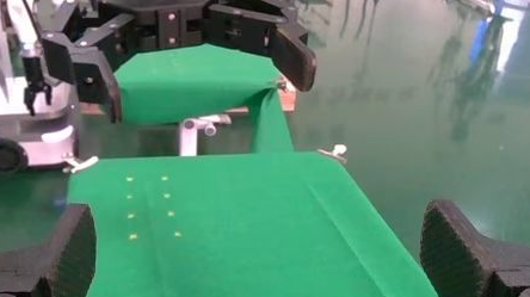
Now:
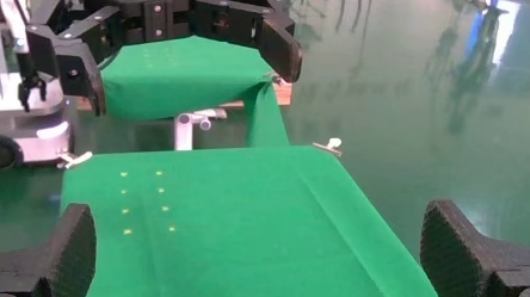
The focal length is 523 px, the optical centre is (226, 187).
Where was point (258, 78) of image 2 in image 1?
[263, 84]
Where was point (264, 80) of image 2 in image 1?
[269, 86]
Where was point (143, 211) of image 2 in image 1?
[149, 216]
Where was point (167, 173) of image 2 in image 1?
[173, 178]
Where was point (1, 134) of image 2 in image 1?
[7, 137]
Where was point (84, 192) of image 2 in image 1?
[89, 197]
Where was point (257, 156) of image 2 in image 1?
[262, 162]
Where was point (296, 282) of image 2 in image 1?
[301, 287]
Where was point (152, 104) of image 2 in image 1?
[158, 109]
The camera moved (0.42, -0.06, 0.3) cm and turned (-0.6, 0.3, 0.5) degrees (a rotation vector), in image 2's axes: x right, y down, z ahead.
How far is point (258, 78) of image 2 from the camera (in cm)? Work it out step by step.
Match in image 1: (263, 84)
Lens distortion: small
With the camera's turn undone = (263, 84) rotated by (0.6, -0.3, -0.5) degrees = (259, 78)
Disparity in x = 259 − 258 = 1 px, too small to triangulate
Depth ≈ 151.6 cm
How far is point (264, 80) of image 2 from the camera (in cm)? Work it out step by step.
Match in image 1: (269, 86)
Lens distortion: small
With the camera's turn undone = (269, 86) rotated by (0.6, -0.3, -0.5) degrees = (265, 80)
Disparity in x = 265 − 264 = 1 px, too small to triangulate
Depth ≈ 152.8 cm
